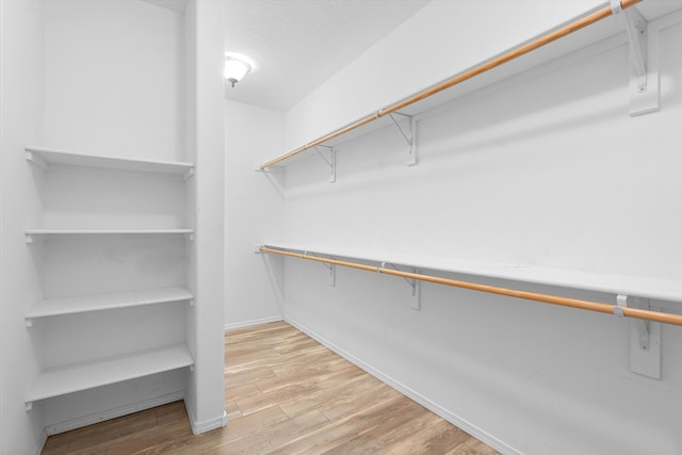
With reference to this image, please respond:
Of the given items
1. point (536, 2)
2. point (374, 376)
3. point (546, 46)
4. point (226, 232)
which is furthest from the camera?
point (226, 232)

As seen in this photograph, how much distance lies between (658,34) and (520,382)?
145 centimetres

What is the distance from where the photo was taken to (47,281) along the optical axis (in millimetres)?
1740

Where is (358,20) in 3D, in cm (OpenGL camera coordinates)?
(12, 142, -217)

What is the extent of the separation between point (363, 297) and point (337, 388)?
2.19 feet

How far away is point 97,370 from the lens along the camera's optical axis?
173 centimetres

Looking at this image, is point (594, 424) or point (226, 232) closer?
point (594, 424)

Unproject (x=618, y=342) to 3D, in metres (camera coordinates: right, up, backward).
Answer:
(1.03, -0.43, -1.17)

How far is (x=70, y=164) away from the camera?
1771 millimetres

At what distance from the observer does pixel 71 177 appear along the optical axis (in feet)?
5.87

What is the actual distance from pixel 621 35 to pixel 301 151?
215 centimetres

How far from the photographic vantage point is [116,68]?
1908mm

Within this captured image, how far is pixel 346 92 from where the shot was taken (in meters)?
2.74

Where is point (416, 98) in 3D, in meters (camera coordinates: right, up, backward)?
(0.38, 0.66, -1.61)

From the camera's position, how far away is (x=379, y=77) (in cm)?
237

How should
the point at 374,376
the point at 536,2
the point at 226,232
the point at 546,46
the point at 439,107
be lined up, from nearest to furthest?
the point at 546,46
the point at 536,2
the point at 439,107
the point at 374,376
the point at 226,232

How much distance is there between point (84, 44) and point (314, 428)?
8.43 feet

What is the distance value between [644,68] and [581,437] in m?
1.41

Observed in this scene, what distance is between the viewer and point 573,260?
1294 mm

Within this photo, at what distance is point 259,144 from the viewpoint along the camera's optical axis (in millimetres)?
3643

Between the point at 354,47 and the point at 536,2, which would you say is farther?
the point at 354,47

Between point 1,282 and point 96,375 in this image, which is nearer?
point 1,282

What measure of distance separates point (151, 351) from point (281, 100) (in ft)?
8.89
